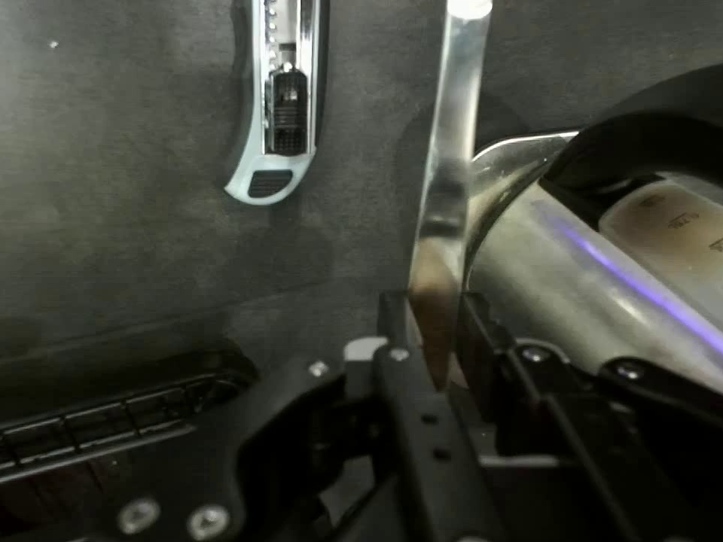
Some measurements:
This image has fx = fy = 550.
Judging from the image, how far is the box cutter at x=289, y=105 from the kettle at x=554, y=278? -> About 5.5 inches
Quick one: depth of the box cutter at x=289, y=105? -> About 9.3 inches
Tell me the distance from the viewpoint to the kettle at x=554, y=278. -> About 9.9 inches
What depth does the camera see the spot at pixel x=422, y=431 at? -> About 3.7 inches
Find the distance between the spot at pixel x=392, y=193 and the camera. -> About 11.5 inches
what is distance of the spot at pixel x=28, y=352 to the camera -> About 10.9 inches
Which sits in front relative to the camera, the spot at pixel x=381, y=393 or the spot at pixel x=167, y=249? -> The spot at pixel x=381, y=393
